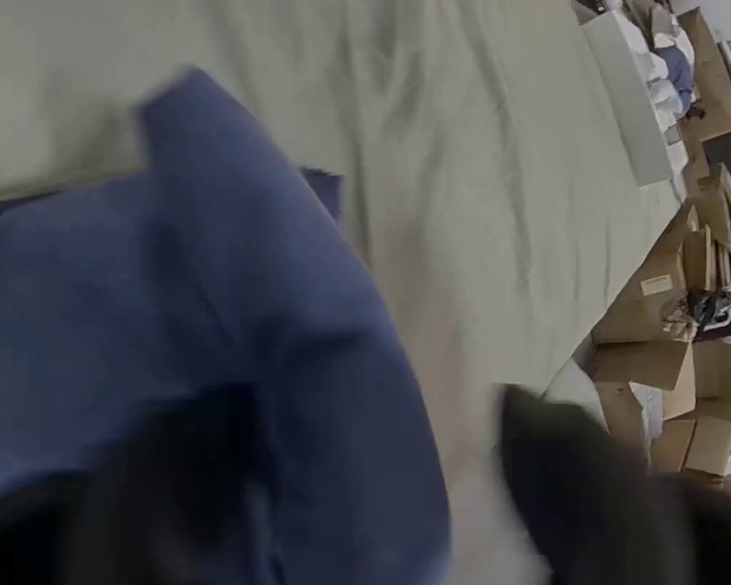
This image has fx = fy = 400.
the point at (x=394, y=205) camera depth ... 22.0 cm.
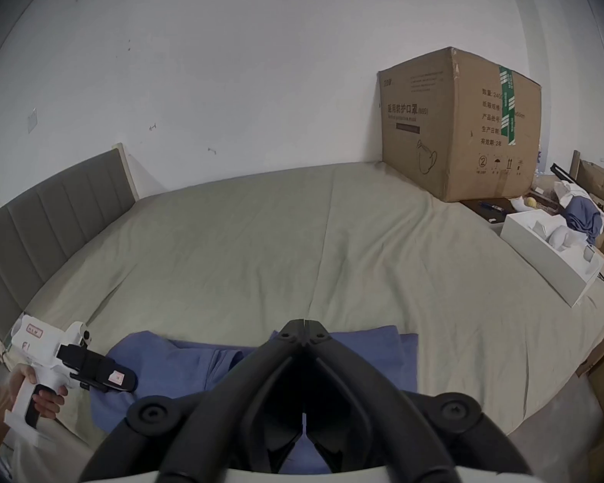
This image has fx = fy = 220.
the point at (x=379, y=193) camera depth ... 69.4 cm.
